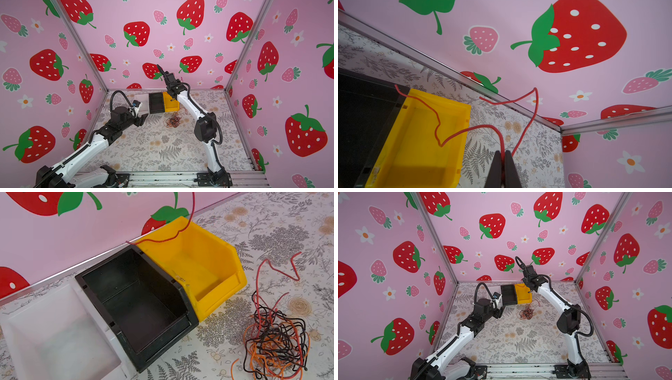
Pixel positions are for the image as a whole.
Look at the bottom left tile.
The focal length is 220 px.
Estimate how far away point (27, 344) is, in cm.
34.9
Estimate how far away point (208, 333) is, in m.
0.379
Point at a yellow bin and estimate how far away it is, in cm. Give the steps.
Location: (223, 286)
Edges: (167, 224), (229, 298)
Apparent size = √((229 − 167)² + (298 − 224)²) = 97 px
True size ≈ 18.5 cm
Depth = focal length × true size / apparent size = 220 × 18.5 / 97 = 42.0 cm
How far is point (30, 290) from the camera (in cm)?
49.8
